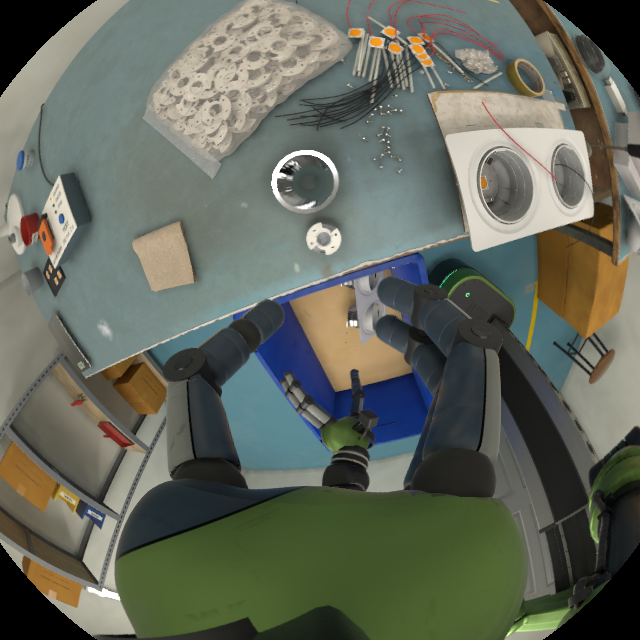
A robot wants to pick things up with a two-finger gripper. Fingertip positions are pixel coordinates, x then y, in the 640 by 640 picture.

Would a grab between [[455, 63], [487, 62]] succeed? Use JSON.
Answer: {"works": true}

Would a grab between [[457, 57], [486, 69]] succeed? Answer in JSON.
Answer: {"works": true}

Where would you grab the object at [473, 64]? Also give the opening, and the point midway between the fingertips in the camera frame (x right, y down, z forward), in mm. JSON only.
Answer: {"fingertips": [[459, 50], [485, 77]], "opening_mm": 53, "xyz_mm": [208, -348, 126]}

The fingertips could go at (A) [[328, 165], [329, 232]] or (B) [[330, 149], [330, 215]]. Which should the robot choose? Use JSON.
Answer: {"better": "B", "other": "finger_hits_object"}

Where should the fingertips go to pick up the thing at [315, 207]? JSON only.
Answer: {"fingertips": [[298, 216], [316, 148]]}

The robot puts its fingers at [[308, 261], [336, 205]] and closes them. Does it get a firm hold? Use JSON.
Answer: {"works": false, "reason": "blocked"}

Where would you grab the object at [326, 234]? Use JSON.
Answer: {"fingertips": [[299, 231], [349, 240]]}

